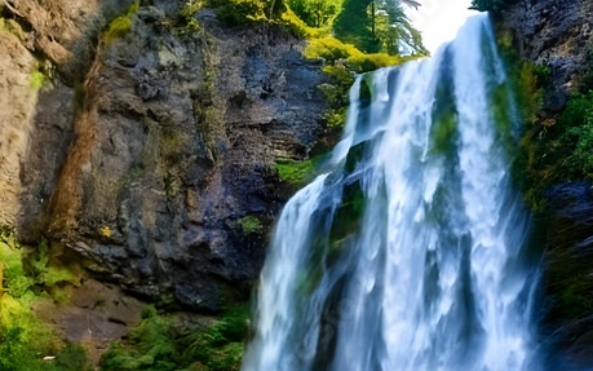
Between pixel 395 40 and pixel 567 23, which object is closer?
pixel 567 23

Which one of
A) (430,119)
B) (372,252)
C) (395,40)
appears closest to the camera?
(372,252)

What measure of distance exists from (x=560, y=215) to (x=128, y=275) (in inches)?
365

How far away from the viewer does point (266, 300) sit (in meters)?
15.9

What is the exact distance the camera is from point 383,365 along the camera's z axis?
1247 centimetres

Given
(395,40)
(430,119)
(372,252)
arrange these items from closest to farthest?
(372,252)
(430,119)
(395,40)

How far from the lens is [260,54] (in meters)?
20.6

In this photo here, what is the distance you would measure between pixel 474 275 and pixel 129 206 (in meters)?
8.21

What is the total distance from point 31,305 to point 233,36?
9.17 meters

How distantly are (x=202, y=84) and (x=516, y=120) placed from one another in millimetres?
8237

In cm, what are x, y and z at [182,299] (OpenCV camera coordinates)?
(-245, 248, 1661)

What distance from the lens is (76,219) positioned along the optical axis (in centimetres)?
1627

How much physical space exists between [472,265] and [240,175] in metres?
7.50

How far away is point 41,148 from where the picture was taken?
54.7ft

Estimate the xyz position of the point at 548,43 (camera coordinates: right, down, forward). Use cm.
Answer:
(594, -335, 1663)

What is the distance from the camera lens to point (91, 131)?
1726 cm

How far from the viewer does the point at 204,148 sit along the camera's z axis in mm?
18633

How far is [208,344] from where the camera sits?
15.5 m

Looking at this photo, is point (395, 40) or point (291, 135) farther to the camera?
point (395, 40)

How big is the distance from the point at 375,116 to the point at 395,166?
10.4ft

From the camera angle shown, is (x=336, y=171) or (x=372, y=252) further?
(x=336, y=171)

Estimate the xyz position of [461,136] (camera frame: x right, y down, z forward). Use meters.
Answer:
(3.72, -1.10, 16.11)

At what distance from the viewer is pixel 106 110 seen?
58.0ft
